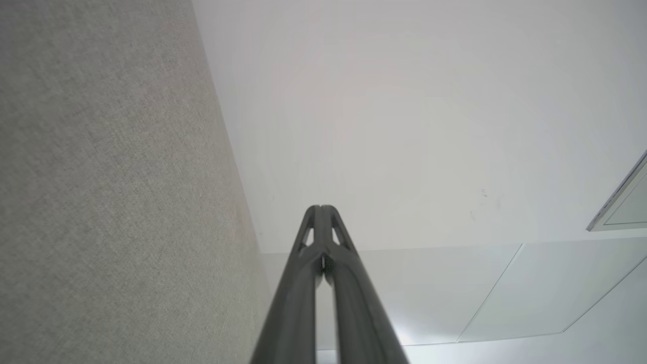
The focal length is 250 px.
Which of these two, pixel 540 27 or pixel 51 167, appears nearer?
pixel 51 167

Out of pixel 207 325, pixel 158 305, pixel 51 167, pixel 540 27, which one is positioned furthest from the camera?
pixel 540 27

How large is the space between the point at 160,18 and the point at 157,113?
9.7cm

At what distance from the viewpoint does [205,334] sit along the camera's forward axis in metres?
0.277

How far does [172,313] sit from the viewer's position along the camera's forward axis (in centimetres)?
21.9

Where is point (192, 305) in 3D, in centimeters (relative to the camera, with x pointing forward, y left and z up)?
(25.3, 13.3, -13.8)

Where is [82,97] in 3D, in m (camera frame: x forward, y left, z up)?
(0.146, 0.146, 0.046)

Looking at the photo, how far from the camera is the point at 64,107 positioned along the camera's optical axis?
135 millimetres

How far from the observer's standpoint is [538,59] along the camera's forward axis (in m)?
0.435

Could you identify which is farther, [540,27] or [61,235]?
[540,27]

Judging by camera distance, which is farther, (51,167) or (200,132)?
(200,132)

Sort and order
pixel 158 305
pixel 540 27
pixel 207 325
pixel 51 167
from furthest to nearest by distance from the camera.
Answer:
pixel 540 27
pixel 207 325
pixel 158 305
pixel 51 167

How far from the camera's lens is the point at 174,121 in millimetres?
240

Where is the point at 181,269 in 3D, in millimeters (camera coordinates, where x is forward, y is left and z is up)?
(236, 134, -93)

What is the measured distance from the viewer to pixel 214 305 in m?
0.300

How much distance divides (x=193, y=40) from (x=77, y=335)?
1.023 ft

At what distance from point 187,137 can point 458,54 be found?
1.533ft

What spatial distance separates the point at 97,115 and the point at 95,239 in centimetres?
8.0

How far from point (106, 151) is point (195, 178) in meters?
0.113

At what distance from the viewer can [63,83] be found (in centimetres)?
13.5

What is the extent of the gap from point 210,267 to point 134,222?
0.453ft

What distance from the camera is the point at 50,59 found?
0.127 metres

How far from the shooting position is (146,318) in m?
0.189
